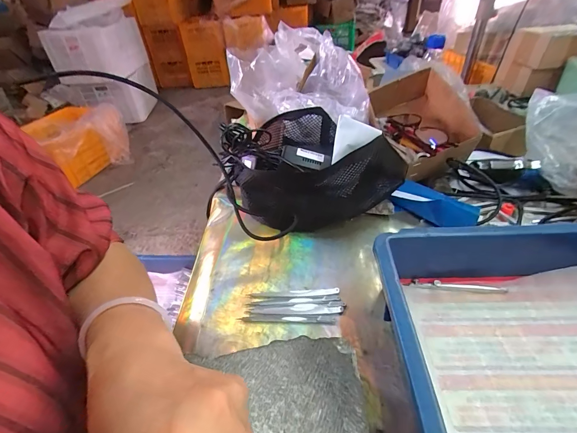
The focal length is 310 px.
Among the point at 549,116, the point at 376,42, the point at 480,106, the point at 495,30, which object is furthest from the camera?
the point at 376,42

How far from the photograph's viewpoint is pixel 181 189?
5.319ft

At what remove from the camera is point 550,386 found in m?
0.269

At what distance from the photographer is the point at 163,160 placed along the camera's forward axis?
2.012m

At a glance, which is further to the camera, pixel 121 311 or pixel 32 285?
pixel 121 311

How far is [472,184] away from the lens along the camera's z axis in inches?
19.42

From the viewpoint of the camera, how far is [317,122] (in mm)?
481

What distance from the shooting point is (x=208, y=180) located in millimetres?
1603

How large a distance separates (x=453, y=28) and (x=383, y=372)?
1.459m

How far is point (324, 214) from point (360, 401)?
0.788ft

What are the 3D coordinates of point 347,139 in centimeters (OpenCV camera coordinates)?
(7.7, -9.9, 39.9)

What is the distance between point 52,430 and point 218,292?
0.675 feet

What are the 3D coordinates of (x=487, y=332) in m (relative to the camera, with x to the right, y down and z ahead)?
(0.200, 0.116, 0.309)

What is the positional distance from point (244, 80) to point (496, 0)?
0.846 metres

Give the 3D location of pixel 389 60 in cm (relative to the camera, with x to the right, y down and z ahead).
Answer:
(52.6, -80.7, 159.6)

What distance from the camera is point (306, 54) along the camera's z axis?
76.3 centimetres

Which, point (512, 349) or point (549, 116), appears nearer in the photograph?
point (512, 349)

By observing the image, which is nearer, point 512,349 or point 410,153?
point 512,349

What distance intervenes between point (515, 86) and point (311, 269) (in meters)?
0.786

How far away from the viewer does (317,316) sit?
0.338 m

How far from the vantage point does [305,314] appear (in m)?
0.340

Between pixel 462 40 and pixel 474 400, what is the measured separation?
1.464 metres

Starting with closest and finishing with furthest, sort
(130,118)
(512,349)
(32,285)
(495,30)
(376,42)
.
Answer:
(32,285) < (512,349) < (495,30) < (376,42) < (130,118)
